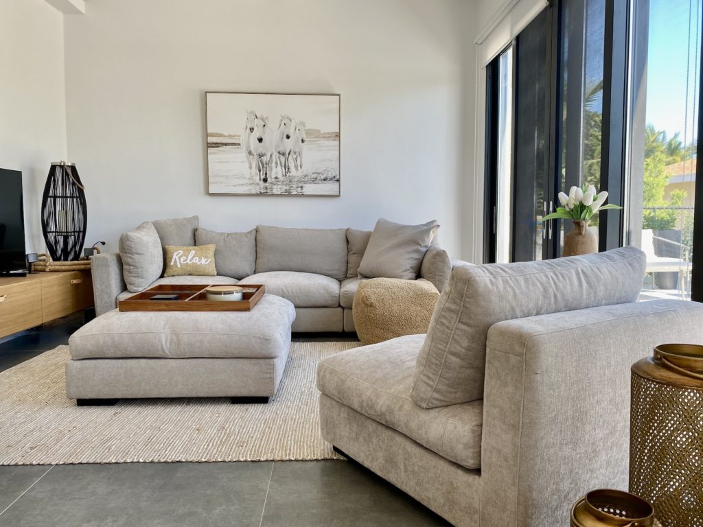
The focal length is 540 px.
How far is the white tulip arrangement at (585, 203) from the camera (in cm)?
253.3
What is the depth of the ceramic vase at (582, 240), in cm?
252.1
